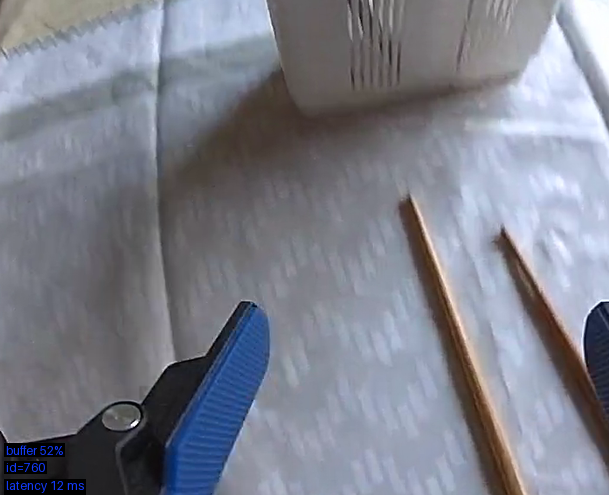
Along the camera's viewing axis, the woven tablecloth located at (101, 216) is 26.7cm out.
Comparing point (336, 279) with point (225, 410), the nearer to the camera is point (225, 410).
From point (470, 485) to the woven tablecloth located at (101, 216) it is 21.8cm.
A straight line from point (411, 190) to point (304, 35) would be 9.1cm long.
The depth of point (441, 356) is 22.4cm.
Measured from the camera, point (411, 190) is 25.0cm away.
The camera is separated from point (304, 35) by 20.5cm.
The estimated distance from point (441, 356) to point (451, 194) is 7.8cm.
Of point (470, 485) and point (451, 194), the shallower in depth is point (470, 485).
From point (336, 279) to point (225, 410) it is 14.8cm.
